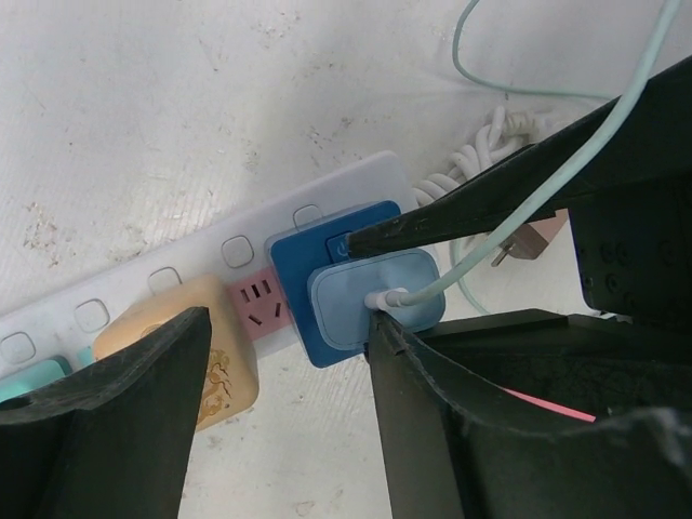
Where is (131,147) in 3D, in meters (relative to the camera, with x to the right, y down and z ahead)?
(-0.124, -0.064, 0.259)

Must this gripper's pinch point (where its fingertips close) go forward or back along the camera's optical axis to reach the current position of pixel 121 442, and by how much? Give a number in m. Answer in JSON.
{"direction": "back", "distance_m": 0.073}

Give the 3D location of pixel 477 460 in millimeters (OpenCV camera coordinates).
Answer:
(14, 22, 53)

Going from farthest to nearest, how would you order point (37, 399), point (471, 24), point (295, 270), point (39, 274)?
point (471, 24) > point (39, 274) > point (295, 270) > point (37, 399)

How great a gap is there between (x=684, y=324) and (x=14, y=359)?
0.922 ft

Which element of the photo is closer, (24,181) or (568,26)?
(24,181)

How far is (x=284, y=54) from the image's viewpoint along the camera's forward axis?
273 mm

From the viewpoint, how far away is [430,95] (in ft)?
0.960

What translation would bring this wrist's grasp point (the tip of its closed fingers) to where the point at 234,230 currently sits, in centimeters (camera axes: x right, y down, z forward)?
(-4.2, -3.4, 10.1)

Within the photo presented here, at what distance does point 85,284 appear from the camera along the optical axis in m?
0.238

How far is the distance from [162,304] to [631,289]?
168 mm

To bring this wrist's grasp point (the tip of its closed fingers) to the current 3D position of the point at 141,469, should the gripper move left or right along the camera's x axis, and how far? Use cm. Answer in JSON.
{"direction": "left", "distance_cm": 1.9}

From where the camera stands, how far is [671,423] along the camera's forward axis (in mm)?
35

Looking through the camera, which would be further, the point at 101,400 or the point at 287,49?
the point at 287,49

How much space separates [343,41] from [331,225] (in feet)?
0.465

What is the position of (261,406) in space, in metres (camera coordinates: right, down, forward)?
(-0.053, 0.091, 0.286)

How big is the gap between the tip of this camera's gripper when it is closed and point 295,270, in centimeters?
4.7

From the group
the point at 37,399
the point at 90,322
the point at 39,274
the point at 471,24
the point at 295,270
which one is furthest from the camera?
the point at 471,24

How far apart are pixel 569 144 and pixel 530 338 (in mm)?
55

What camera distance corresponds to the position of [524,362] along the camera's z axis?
0.125 m

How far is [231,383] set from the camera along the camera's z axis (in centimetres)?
19.3

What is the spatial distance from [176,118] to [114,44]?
0.053 metres

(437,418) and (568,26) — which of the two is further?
(568,26)

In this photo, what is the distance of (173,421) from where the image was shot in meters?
0.104

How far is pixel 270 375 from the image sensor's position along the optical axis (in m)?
0.286

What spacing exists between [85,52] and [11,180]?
0.083m

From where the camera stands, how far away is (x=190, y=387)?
0.392 feet
